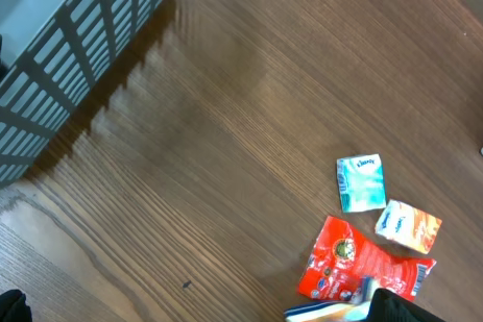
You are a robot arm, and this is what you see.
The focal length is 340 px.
Is the end effector's horizontal position to the left of the teal pack?
A) Yes
B) No
A
To land on the teal pack, should the red bag seen at 348,259 move up or down on screen?
A) up
B) down
A
Determine whether the gripper lies to the right or left of the red bag seen at 348,259 in image coordinates.
A) right
B) left
B
